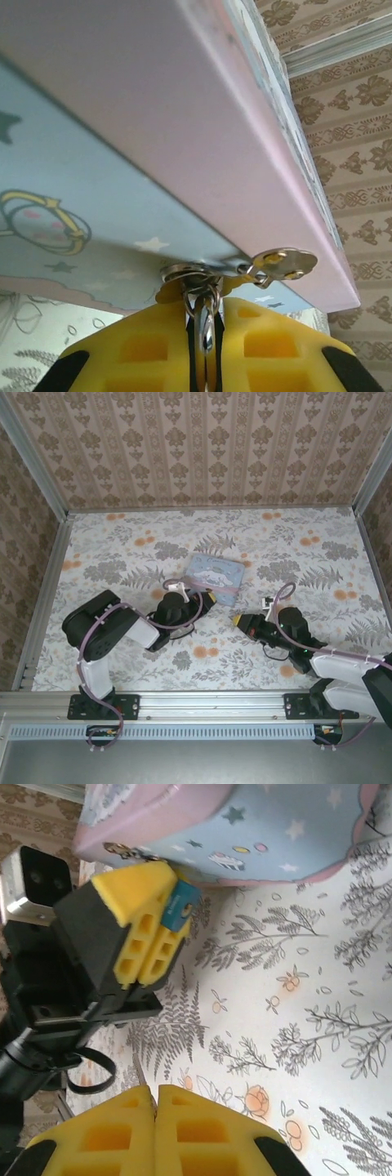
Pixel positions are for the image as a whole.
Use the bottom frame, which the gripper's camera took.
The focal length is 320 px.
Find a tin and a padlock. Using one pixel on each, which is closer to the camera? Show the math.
Tin: at (246, 825), depth ~ 11.0 cm
Padlock: at (178, 906), depth ~ 15.8 cm
Depths: 11.0 < 15.8
Closer to the camera: tin
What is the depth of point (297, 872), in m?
0.137
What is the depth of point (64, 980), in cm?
17.8
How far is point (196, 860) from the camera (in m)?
0.149
